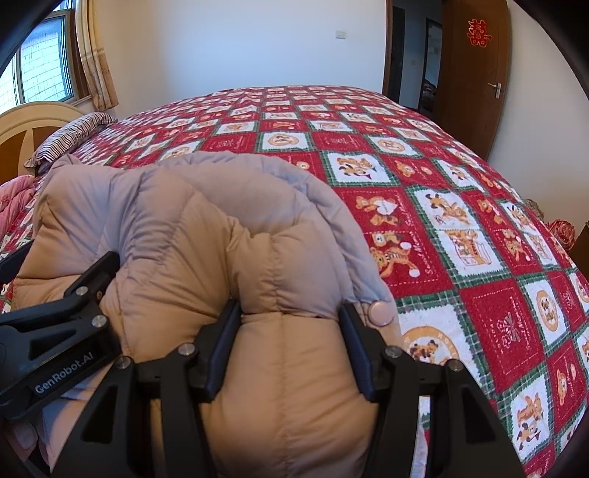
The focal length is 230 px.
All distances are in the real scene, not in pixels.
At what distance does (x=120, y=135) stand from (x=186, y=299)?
0.898m

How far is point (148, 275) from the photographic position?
0.309 feet

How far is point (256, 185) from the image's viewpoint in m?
0.130

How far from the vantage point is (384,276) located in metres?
0.164

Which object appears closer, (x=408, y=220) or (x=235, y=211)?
(x=235, y=211)

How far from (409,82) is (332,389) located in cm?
431.3

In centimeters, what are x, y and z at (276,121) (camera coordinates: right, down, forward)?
(-2.4, -27.9, 42.7)

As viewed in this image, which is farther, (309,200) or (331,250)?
(309,200)

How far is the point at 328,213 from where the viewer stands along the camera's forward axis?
0.128 metres

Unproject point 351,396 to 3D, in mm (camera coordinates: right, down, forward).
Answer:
(23, 52, 66)

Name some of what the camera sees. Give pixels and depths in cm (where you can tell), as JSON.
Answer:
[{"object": "wooden door", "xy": [475, 74]}, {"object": "round snap button", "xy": [381, 313], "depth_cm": 11.1}]

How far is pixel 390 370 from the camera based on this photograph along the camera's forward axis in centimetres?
6.5

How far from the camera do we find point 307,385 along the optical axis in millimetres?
72

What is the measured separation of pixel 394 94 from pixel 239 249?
4037 millimetres

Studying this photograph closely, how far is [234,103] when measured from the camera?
63.3 cm

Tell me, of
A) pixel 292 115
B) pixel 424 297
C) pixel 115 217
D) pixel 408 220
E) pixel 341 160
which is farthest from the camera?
pixel 292 115

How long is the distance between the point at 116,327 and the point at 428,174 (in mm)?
377

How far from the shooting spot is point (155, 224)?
10.2 cm
